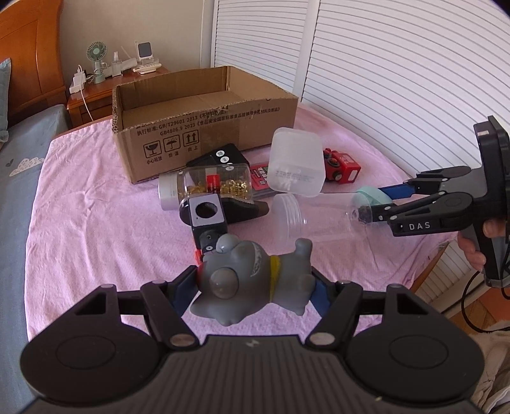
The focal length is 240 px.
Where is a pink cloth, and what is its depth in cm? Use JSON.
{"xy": [98, 229], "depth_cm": 22.0}
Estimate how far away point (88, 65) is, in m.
0.773
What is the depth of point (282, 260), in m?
0.128
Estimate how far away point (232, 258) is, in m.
0.124
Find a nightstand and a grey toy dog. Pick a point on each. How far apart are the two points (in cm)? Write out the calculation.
Nightstand: pixel (98, 95), depth ≈ 68.7 cm
Grey toy dog: pixel (238, 279), depth ≈ 11.9 cm
Gap across the image ≈ 76.6 cm
Depth gap = 68.7 - 11.9 = 56.8 cm
Total distance = √(gap across the image² + depth gap²) = √(76.6² + 56.8²) = 95.4 cm
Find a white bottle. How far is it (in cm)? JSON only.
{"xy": [117, 63], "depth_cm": 80.9}
